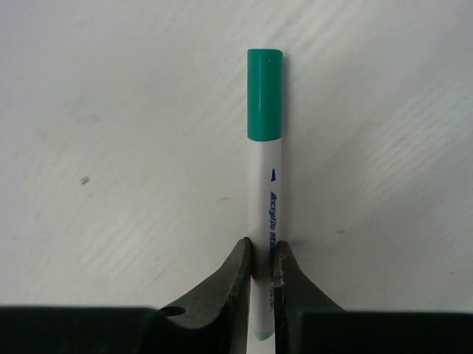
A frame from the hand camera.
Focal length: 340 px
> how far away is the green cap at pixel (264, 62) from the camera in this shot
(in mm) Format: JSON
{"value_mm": 116}
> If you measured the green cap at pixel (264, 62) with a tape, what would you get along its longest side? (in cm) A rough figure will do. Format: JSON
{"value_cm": 3}
